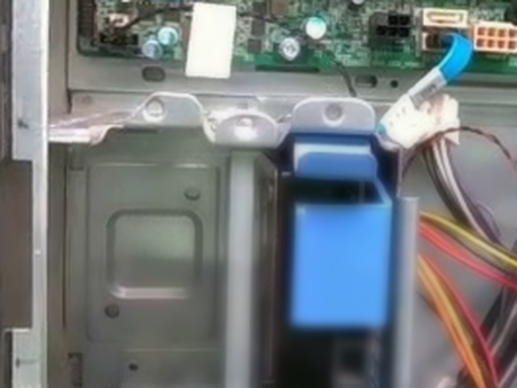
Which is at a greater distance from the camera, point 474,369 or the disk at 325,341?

Point 474,369.

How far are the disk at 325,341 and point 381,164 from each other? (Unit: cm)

~4.1 cm.

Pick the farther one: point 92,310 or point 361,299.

Point 92,310.

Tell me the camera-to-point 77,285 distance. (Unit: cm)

~31.7 cm.

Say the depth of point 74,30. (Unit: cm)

~29.5 cm.

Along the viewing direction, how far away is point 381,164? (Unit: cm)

~16.3 cm.

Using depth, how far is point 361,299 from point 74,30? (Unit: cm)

~18.1 cm.

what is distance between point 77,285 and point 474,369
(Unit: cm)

~15.8 cm.

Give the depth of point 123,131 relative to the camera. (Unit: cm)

~31.0 cm.

